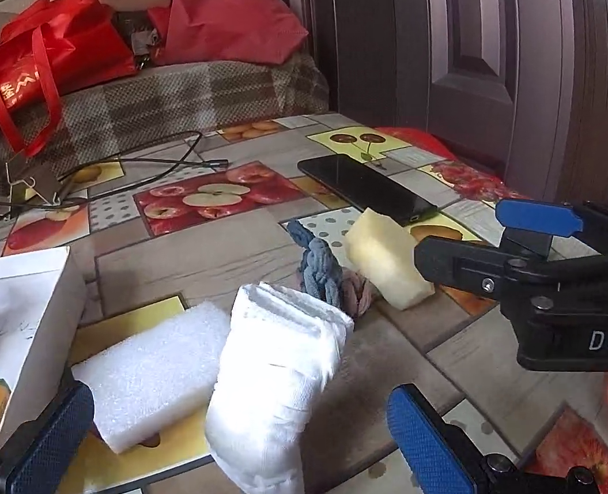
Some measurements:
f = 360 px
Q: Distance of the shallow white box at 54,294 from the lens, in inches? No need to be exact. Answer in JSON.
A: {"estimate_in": 6}
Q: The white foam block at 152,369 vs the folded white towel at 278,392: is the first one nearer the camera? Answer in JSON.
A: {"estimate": false}
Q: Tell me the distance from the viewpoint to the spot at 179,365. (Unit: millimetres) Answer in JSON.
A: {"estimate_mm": 152}
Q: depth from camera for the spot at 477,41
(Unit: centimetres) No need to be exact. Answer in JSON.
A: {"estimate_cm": 57}
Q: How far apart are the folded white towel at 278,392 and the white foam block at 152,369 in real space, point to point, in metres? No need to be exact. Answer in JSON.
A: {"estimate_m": 0.07}
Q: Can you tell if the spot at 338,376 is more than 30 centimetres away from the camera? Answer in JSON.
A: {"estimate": false}
